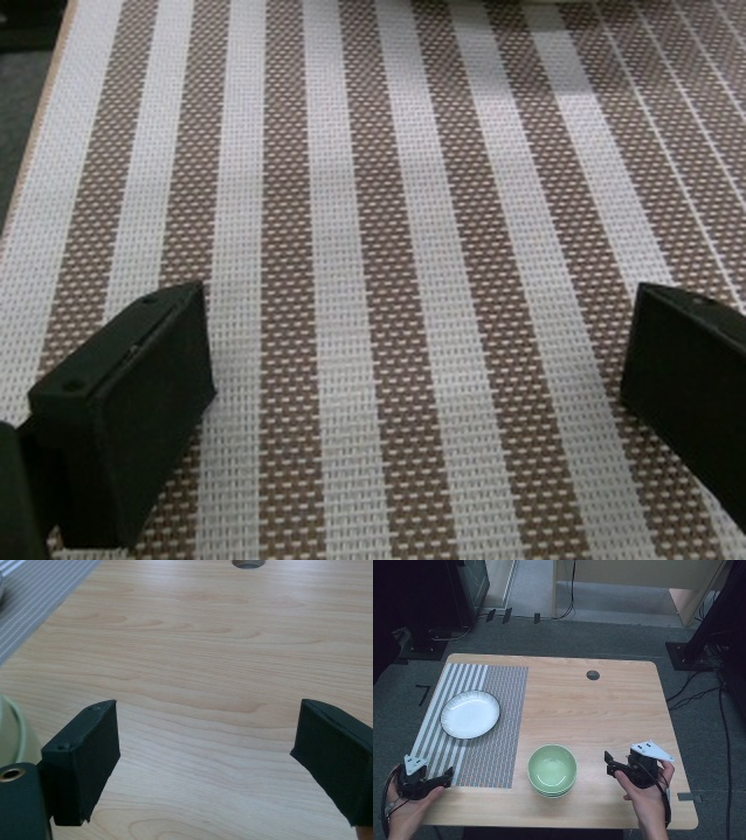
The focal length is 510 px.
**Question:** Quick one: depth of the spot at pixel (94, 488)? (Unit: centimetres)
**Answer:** approximately 6.1 cm

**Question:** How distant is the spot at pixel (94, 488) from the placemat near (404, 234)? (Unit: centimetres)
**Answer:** approximately 7.8 cm

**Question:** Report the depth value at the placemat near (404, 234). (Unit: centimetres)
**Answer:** approximately 11.7 cm

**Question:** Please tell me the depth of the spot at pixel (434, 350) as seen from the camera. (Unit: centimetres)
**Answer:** approximately 10.3 cm

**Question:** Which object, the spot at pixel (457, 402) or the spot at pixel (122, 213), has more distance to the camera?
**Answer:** the spot at pixel (122, 213)

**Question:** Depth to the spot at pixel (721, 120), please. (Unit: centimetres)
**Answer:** approximately 13.4 cm

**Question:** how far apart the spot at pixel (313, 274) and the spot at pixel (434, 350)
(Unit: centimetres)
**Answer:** approximately 3.1 cm

